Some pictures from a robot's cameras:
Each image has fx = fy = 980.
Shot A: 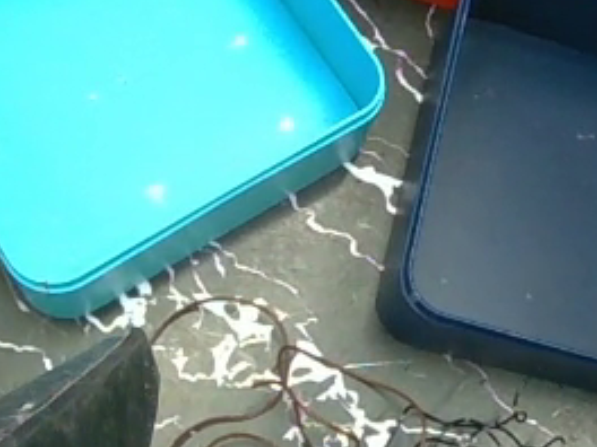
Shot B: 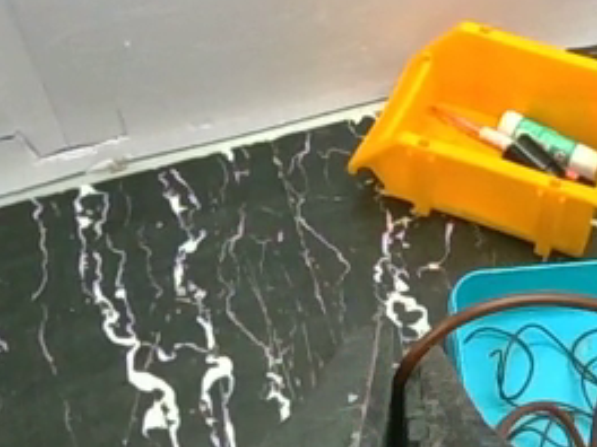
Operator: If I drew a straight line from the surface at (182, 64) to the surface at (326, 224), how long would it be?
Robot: 6.0 inches
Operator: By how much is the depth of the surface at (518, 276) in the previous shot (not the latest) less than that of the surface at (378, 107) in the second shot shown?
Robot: 10.7 inches
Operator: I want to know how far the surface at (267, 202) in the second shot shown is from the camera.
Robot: 27.9 inches
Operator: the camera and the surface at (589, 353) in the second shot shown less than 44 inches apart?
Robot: yes
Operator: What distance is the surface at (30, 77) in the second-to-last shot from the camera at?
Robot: 19.0 inches
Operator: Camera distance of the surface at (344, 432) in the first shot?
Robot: 17.6 inches
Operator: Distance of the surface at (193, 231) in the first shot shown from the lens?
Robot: 17.3 inches
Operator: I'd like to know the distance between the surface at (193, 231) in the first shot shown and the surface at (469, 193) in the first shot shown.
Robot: 5.7 inches
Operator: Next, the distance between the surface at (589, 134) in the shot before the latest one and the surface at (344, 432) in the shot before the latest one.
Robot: 8.1 inches
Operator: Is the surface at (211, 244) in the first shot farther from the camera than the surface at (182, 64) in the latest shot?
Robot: no
